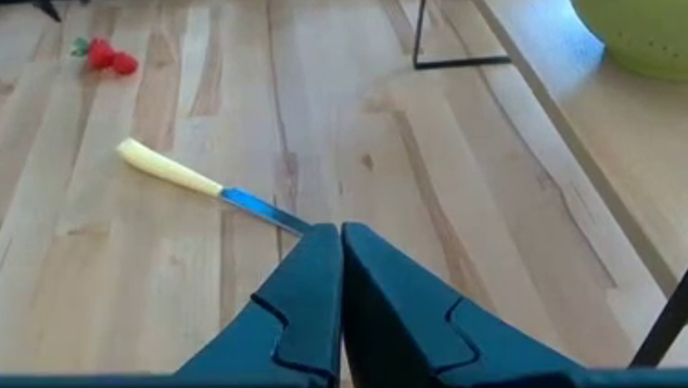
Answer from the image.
<question>Guess how far point [641, 112] is from the lens.</question>
<answer>33.7 centimeters</answer>
<question>In this image, is point [677, 165] over 40 centimeters away from the camera?</question>
<answer>no</answer>
<question>distance from camera to point [569, 271]?</question>
<answer>44.1 centimeters</answer>
<question>farther from camera: point [394, 258] than point [238, 335]?</question>
<answer>yes</answer>
<question>What's the z-distance of point [436, 286] from the camera?</question>
<answer>8.2 centimeters</answer>
<question>What depth would a depth sensor at the camera report for point [85, 193]?</question>
<answer>48.4 centimeters</answer>
